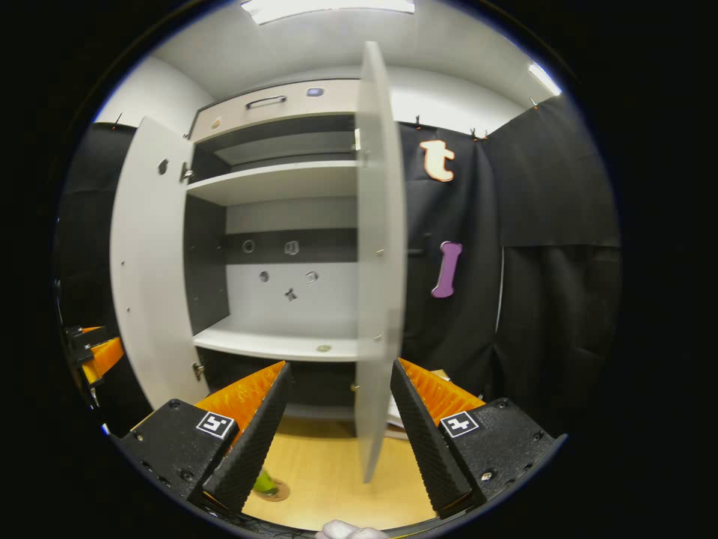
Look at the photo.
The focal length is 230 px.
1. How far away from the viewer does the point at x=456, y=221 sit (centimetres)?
103.6
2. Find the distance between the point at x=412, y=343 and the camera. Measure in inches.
41.9
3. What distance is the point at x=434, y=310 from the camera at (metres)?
1.064
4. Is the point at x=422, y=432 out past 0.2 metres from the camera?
No
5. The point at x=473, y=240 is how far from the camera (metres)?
1.060
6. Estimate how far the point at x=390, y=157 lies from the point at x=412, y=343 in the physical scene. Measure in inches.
41.3
